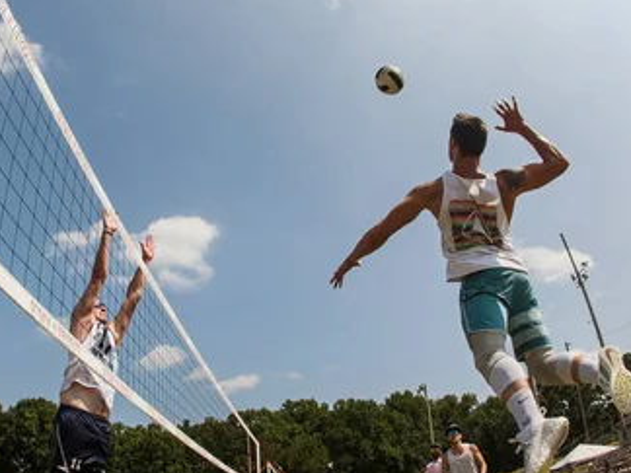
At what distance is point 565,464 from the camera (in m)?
36.5

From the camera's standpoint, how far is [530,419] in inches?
149

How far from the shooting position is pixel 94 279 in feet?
19.0

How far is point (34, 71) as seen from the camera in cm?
591

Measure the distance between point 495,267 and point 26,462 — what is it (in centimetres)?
8108

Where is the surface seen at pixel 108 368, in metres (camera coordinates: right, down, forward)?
(-1.69, 1.08, 5.45)

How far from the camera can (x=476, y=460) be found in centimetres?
928

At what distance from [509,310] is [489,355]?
1.30ft

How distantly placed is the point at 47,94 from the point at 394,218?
11.9 ft

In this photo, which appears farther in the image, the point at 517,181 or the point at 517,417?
the point at 517,181

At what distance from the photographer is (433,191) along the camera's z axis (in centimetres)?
441

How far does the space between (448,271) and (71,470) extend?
10.6 ft

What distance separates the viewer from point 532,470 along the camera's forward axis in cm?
370

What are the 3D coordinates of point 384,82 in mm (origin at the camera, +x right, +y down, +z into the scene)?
(540, -1228, 5710)

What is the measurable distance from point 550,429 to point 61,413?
365 cm

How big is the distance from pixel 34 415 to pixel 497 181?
80.5 metres

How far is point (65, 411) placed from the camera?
5.34m

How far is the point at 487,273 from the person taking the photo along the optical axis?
13.9 ft

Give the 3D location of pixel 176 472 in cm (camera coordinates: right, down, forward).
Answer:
(-1523, 2574, 7318)
